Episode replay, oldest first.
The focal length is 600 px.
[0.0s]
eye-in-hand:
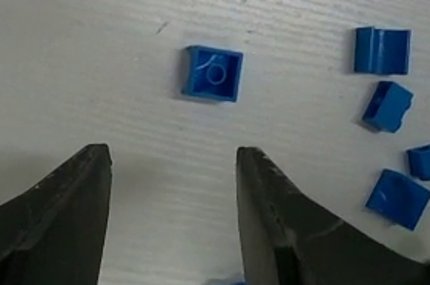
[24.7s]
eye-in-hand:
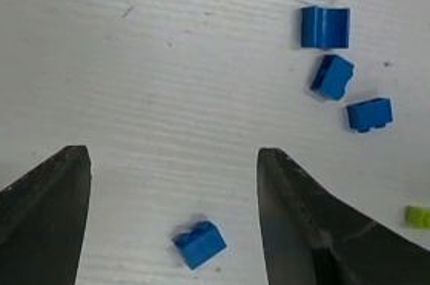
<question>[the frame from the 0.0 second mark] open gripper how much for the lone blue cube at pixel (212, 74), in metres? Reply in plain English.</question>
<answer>About 0.017m across.</answer>
